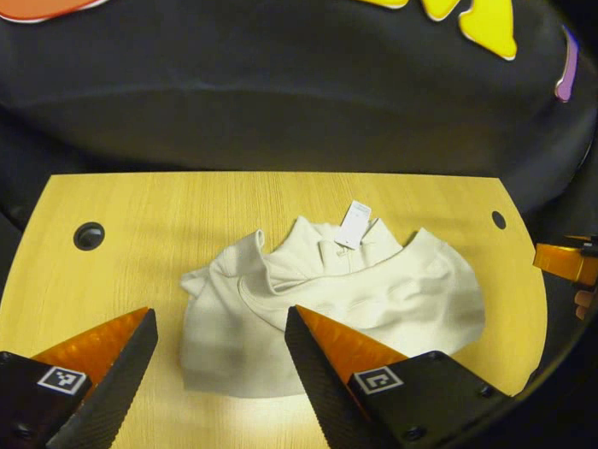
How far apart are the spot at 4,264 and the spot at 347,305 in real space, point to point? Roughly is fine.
37 inches
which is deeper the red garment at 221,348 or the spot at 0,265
I can't find the red garment in this picture.
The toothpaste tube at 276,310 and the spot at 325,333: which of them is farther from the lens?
This image doesn't seem to have a toothpaste tube in it.
